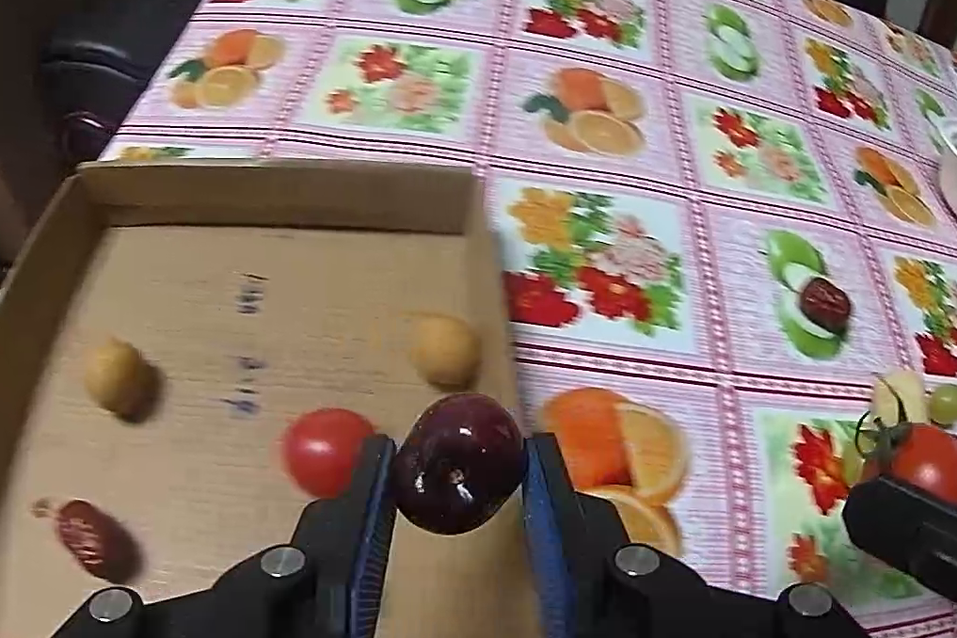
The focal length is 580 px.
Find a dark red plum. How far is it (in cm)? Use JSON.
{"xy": [456, 478], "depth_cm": 10.9}
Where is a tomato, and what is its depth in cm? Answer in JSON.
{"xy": [325, 450], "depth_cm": 17.6}
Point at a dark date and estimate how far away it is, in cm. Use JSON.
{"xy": [89, 537], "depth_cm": 15.5}
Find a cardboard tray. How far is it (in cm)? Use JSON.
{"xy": [262, 180], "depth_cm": 25.3}
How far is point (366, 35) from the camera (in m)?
0.376
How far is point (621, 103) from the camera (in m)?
0.360
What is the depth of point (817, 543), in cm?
19.0
